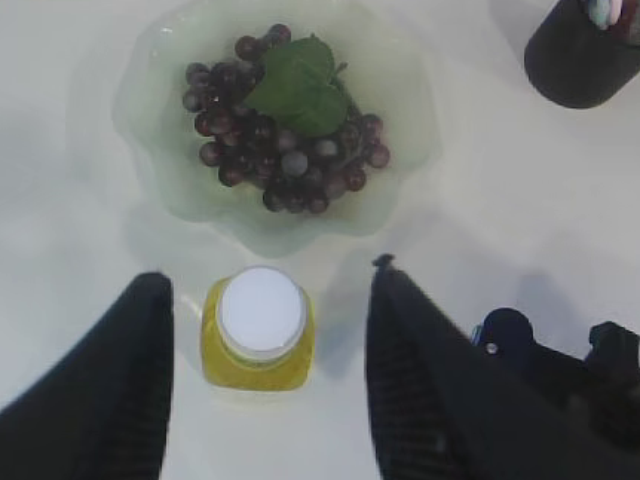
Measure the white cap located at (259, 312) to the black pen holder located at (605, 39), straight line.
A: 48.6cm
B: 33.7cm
B
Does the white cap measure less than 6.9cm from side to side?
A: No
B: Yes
B
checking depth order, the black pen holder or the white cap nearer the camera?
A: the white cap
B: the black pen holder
A
